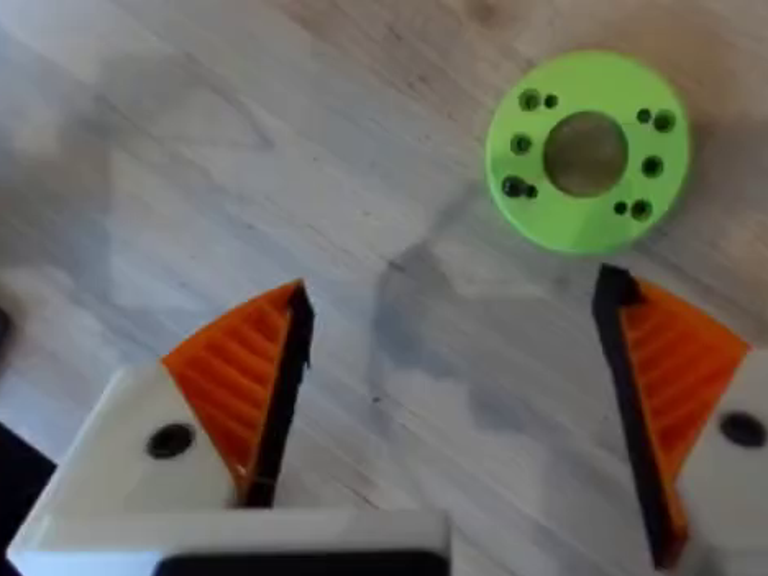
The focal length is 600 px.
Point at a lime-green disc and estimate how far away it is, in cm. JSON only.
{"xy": [588, 151], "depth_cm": 28.8}
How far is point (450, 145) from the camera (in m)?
0.31
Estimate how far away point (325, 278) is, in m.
0.33
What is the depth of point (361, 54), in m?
0.31
